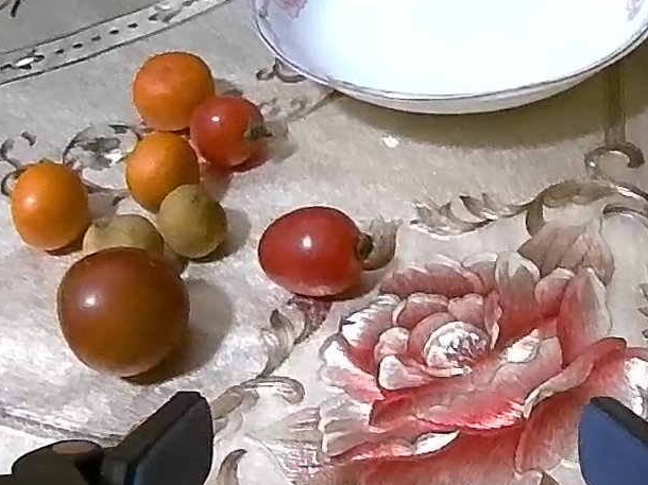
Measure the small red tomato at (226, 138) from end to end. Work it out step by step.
Actual span ≈ 3.1 cm
Edge pixels: (226, 93), (226, 172)
Span in pixels = 172 − 93 = 79 px
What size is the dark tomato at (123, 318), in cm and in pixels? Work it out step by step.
Actual span ≈ 4.1 cm
Edge pixels: (123, 247), (123, 378)
Span in pixels = 378 − 247 = 131 px
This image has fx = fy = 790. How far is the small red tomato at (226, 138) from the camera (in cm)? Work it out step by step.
Distance from the camera = focal length × actual span ÷ span in pixels = 790 × 3.1 ÷ 79 = 31.0 cm
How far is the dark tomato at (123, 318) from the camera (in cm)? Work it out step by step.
Distance from the camera = focal length × actual span ÷ span in pixels = 790 × 4.1 ÷ 131 = 24.7 cm
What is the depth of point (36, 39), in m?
0.40
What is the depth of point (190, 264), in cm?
27.8
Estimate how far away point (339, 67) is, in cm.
33.1
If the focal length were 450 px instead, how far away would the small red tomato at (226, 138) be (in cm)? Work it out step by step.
Distance from the camera = focal length × actual span ÷ span in pixels = 450 × 3.1 ÷ 79 = 17.7 cm
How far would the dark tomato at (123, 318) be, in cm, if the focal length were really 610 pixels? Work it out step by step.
Distance from the camera = focal length × actual span ÷ span in pixels = 610 × 4.1 ÷ 131 = 19.1 cm
